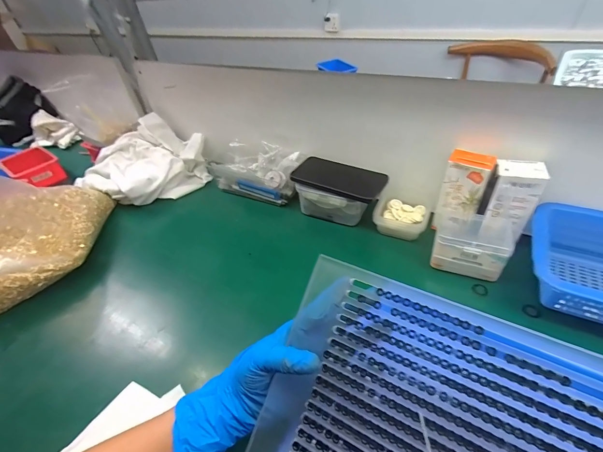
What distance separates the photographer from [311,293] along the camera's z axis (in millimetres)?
277

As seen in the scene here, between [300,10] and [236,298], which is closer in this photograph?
[236,298]

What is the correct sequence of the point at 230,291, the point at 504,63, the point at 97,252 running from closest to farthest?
the point at 97,252 < the point at 230,291 < the point at 504,63

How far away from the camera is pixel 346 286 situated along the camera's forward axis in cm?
26.9

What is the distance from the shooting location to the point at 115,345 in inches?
16.64

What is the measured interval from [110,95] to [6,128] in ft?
1.936

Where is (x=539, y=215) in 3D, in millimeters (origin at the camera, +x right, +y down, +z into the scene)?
(325, -15, 421)

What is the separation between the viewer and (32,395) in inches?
15.07

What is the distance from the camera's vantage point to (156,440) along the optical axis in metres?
0.270

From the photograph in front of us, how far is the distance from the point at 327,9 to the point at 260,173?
1.607 metres

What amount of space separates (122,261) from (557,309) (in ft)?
2.196

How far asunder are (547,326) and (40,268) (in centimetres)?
72.1

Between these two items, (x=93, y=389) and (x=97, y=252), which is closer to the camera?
(x=93, y=389)

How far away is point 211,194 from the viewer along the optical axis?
668 mm

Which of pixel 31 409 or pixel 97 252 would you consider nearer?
pixel 31 409

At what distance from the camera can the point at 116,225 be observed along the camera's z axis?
2.019ft

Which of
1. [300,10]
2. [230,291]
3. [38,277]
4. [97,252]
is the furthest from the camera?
[300,10]

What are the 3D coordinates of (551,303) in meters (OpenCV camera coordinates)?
(0.303, 0.093, 0.374)

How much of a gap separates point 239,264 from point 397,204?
34.4cm

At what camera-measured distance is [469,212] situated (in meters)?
0.463

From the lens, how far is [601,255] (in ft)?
1.357

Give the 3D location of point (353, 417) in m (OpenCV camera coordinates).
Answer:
(0.040, 0.146, 0.236)

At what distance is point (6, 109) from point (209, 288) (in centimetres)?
88.5
